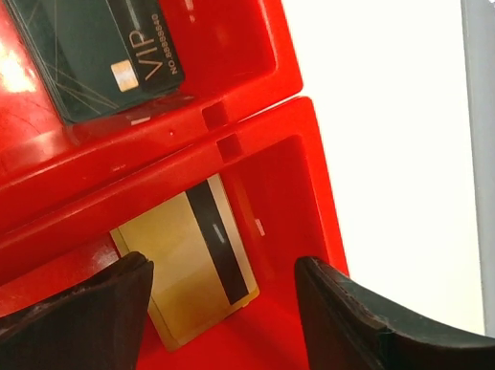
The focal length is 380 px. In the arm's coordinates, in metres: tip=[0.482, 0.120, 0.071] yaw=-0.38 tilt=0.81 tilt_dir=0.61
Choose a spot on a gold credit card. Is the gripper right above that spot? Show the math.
Gold credit card: at (203, 275)
Going straight down, the gripper lands at: (188, 237)
Error right in the picture ~ 0.008 m
Error up in the picture ~ -0.020 m
Picture right, in the arm's axes = (cos(yaw), sin(yaw)) = (cos(-0.38), sin(-0.38)) = (0.929, -0.371)
Picture up, in the arm's axes = (-sin(yaw), cos(yaw)) = (0.371, 0.929)
Move = error right * picture right + error up * picture up = 0.008 * (0.929, -0.371) + (-0.020) * (0.371, 0.929) = (0.000, -0.022) m
Goal = tip + move = (0.482, 0.120) + (0.000, -0.022) = (0.482, 0.098) m
Distance to move = sqrt(0.000**2 + (-0.022)**2) = 0.022 m
Lined up (within 0.02 m)? 0.022 >= 0.02, so no
